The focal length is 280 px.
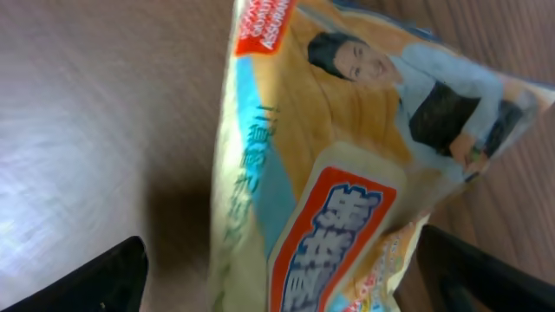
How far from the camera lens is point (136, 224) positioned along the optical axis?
10.7cm

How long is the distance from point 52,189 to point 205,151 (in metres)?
0.054

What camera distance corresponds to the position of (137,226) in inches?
4.23

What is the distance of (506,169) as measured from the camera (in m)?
0.161

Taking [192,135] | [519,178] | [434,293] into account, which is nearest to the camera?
[434,293]

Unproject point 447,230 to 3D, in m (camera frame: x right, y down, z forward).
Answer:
(0.097, 0.043, 0.158)

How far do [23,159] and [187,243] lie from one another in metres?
0.063

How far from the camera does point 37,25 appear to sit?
0.088 metres

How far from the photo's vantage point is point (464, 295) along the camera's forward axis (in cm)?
6.7

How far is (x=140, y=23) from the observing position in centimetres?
9.6

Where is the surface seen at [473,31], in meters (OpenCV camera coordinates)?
(0.098, -0.061, 0.138)

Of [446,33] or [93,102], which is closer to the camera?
[93,102]

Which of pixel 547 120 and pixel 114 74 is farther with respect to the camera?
pixel 547 120

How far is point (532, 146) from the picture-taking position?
0.540 feet

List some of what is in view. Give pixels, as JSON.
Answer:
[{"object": "glossy yellow-and-orange foil snack packet", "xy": [347, 131]}]

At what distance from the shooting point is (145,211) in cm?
10.7

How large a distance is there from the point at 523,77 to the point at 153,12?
0.188 meters
